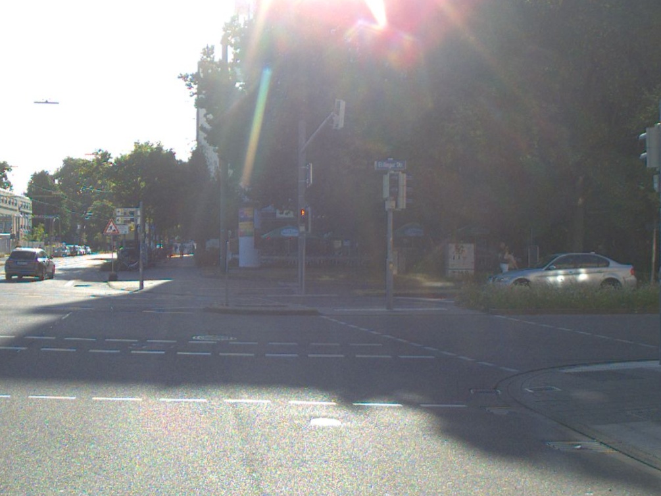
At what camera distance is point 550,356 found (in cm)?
1668

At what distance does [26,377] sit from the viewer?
41.5 ft

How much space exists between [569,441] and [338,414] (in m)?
2.20

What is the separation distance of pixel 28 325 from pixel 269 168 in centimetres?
2836

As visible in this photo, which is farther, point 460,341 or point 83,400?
point 460,341

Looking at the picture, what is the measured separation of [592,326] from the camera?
2175 centimetres

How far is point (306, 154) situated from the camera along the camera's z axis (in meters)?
44.8

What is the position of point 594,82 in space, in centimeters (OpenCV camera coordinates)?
(1217, -730, 5070)

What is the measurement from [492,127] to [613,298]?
61.2 feet

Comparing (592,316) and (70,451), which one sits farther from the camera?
(592,316)

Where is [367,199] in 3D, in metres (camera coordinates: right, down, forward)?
(1.51, -1.92, 45.00)

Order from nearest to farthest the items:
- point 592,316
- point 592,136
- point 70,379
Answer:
point 70,379, point 592,316, point 592,136

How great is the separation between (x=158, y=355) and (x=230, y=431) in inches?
261

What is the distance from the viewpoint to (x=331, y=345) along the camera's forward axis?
17.9 m

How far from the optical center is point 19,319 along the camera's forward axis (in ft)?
71.0

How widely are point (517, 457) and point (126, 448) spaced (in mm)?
3131

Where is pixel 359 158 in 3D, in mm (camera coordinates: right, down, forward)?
(1279, -3831, 48107)

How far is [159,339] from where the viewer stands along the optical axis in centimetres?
1820

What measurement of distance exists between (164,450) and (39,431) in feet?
4.54

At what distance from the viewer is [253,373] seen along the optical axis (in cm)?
1392

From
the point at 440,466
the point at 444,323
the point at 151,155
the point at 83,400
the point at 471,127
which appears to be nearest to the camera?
the point at 440,466

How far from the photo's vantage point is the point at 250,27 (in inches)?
2029
